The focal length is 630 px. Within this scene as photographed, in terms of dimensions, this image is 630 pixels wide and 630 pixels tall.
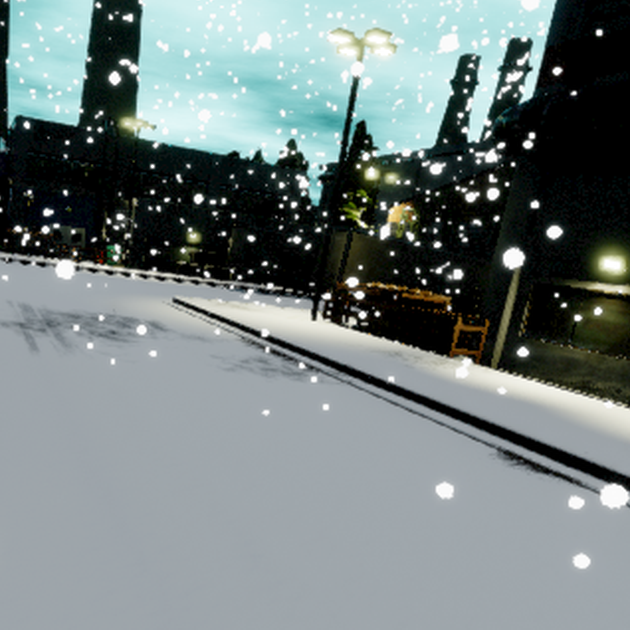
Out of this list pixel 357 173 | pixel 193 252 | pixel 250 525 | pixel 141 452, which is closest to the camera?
pixel 250 525

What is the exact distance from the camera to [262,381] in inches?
492

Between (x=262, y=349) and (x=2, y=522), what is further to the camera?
(x=262, y=349)

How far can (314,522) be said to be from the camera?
231 inches

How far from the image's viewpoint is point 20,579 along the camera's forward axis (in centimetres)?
380

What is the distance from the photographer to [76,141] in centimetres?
5022

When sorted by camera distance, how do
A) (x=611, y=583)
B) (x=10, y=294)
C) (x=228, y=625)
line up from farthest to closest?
(x=10, y=294), (x=611, y=583), (x=228, y=625)

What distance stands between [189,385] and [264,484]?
4698mm

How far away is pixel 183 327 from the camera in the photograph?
18.9 metres

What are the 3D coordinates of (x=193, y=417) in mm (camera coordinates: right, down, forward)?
(-1768, 1471, 8903)

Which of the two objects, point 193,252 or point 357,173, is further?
point 357,173

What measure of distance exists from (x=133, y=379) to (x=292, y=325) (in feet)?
37.6

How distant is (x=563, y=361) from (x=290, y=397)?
928cm

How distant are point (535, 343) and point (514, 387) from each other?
3610 mm

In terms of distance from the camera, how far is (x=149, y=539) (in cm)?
478

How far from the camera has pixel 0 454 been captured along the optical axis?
5.99 m

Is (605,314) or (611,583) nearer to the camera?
(611,583)

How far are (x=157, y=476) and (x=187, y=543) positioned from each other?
1532mm

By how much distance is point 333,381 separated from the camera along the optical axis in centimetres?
1387

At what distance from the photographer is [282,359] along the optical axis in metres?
15.8

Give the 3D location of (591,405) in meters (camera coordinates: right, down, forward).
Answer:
(5.69, 2.03, 14.62)

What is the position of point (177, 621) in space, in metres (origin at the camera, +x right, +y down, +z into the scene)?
(-0.87, 1.95, 3.74)

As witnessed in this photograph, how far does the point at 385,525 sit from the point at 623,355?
12.4 meters
